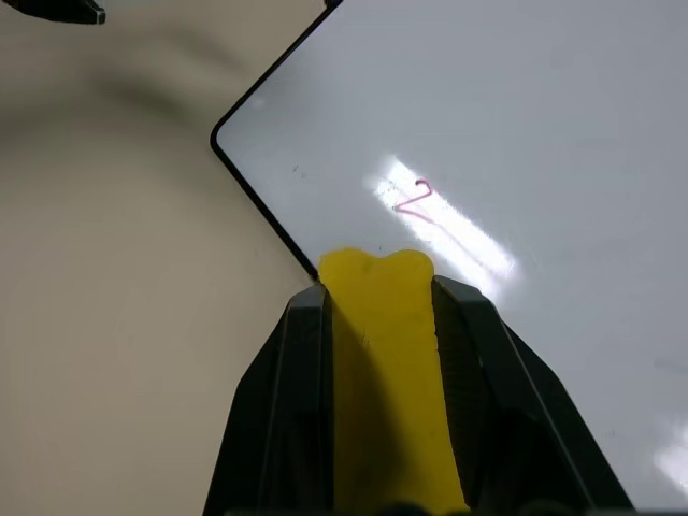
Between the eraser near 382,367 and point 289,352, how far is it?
2.8 cm.
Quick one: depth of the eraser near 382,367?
9.2 cm.
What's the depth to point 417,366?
9.1 cm.
